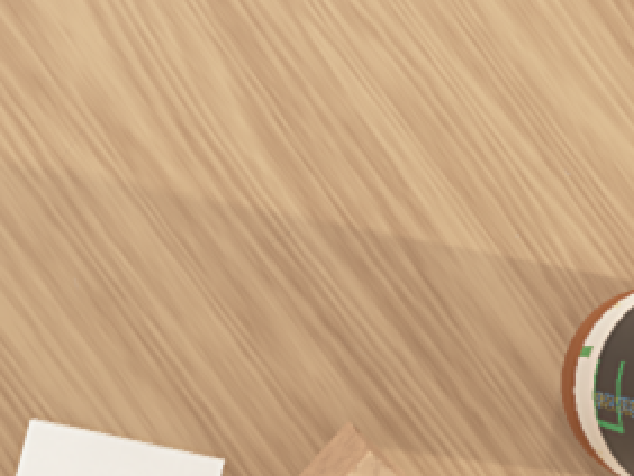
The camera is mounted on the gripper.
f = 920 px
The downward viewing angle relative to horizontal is 84 deg.
